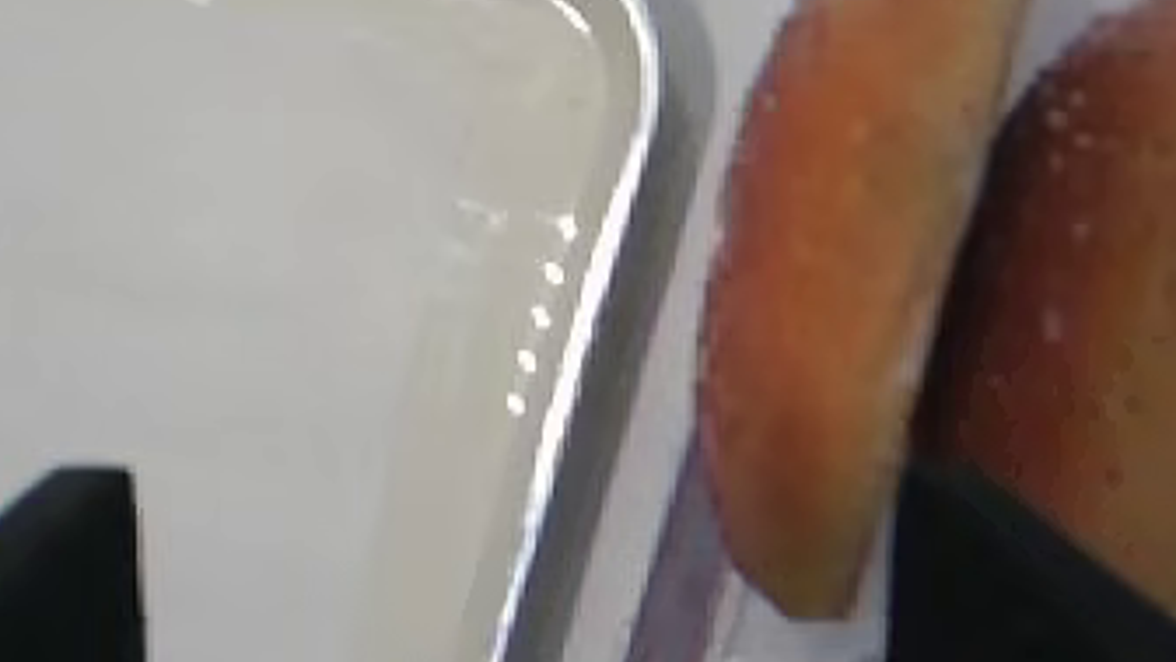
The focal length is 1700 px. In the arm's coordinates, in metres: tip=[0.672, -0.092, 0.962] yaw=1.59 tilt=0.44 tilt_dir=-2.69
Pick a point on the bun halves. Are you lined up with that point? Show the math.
Bun halves: at (1034, 299)
Where the gripper would land: (697, 398)
Gap right in the image: about 0.045 m
Gap up in the image: about 0.019 m
Image right, in the arm's axes = (cos(yaw), sin(yaw)) = (cos(1.59), sin(1.59)) = (-0.019, 1.000)
Image up, in the arm's axes = (-sin(yaw), cos(yaw)) = (-1.000, -0.019)
Move = gap right * image right + gap up * image up = 0.045 * (-0.019, 1.000) + 0.019 * (-1.000, -0.019) = (-0.020, 0.045) m
Goal = tip + move = (0.672, -0.092) + (-0.020, 0.045) = (0.652, -0.047) m
Distance to move = sqrt((-0.020)^2 + 0.045^2) = 0.049 m
Lined up (within 0.02 m)? 0.049 >= 0.02, so no
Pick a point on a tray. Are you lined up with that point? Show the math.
Tray: at (596, 246)
Where the gripper would land: (697, 398)
Gap right in the image: about -0.017 m
Gap up in the image: about 0.025 m
Image right, in the arm's axes = (cos(yaw), sin(yaw)) = (cos(1.59), sin(1.59)) = (-0.019, 1.000)
Image up, in the arm's axes = (-sin(yaw), cos(yaw)) = (-1.000, -0.019)
Move = gap right * image right + gap up * image up = -0.017 * (-0.019, 1.000) + 0.025 * (-1.000, -0.019) = (-0.025, -0.017) m
Goal = tip + move = (0.672, -0.092) + (-0.025, -0.017) = (0.647, -0.109) m
Distance to move = sqrt((-0.025)^2 + (-0.017)^2) = 0.030 m
Lined up (within 0.02 m)? 0.030 >= 0.02, so no
